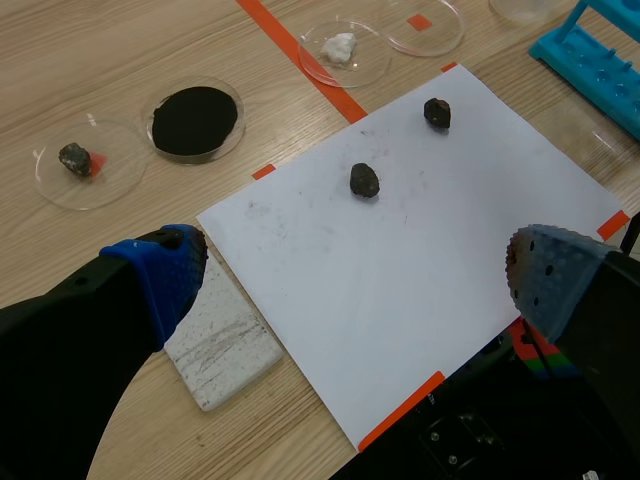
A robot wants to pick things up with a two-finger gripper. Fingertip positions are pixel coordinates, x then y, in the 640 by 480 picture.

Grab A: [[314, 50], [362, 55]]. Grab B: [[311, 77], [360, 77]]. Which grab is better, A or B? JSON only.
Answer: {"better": "A", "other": "misses"}

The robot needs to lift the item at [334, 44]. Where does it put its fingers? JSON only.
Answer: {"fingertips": [[315, 45], [362, 57]]}

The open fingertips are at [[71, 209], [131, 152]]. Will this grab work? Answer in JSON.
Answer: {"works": false, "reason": "misses"}

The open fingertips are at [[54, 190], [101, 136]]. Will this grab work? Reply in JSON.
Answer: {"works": true}

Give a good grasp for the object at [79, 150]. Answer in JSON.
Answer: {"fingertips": [[59, 180], [98, 146]]}

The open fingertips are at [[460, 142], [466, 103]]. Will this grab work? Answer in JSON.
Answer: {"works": false, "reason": "misses"}

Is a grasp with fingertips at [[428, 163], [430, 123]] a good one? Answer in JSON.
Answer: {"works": false, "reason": "finger_hits_object"}

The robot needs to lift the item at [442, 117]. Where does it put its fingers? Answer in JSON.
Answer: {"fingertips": [[409, 99], [463, 135]]}

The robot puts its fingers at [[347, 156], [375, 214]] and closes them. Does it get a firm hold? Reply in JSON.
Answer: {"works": true}

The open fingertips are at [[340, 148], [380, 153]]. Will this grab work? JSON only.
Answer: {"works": false, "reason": "misses"}

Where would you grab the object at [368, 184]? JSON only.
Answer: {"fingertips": [[337, 177], [391, 189]]}

